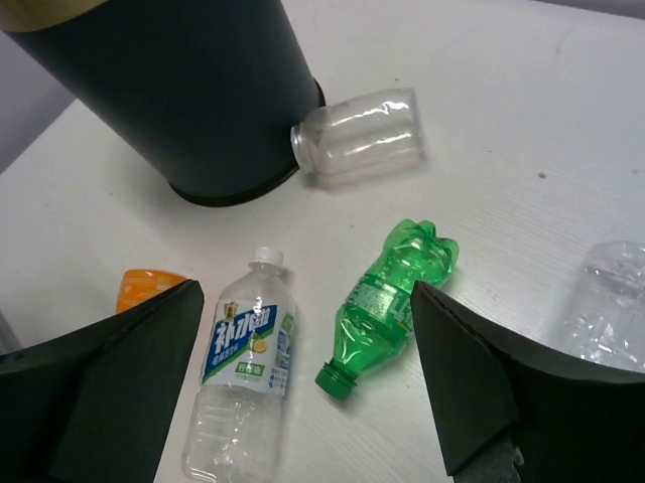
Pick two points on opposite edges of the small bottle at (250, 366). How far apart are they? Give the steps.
True size: about 6.9 cm
Edge pixels: (205, 360), (287, 371)
Size in pixels = sqrt((287 - 205)^2 + (371 - 360)^2) = 83 px
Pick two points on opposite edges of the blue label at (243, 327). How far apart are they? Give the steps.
True size: about 6.8 cm
Edge pixels: (207, 354), (274, 305)
Size in pixels = sqrt((274 - 207)^2 + (354 - 305)^2) = 83 px
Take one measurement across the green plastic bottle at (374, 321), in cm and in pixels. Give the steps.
True size: about 15.3 cm
Edge pixels: (328, 392), (434, 233)
Size in pixels = sqrt((434 - 328)^2 + (392 - 233)^2) = 191 px
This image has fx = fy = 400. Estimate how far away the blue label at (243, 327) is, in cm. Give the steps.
Distance = focal length * true size / size in pixels = 400 * 6.8 / 83 = 32.8 cm
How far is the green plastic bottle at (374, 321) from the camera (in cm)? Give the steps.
Distance = focal length * true size / size in pixels = 400 * 15.3 / 191 = 32.0 cm
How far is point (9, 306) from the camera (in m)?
0.511
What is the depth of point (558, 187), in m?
0.360
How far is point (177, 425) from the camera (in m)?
0.374
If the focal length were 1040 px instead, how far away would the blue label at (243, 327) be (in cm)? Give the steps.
Distance = focal length * true size / size in pixels = 1040 * 6.8 / 83 = 85.2 cm
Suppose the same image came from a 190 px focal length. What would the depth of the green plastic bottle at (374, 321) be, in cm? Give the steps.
Distance = focal length * true size / size in pixels = 190 * 15.3 / 191 = 15.2 cm
